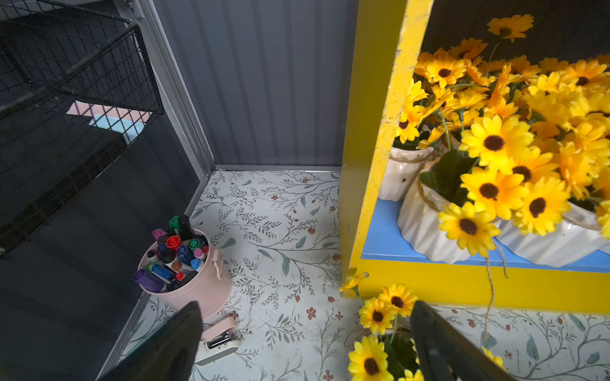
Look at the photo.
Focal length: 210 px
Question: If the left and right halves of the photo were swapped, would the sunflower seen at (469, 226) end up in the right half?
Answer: No

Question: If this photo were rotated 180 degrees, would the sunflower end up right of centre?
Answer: No

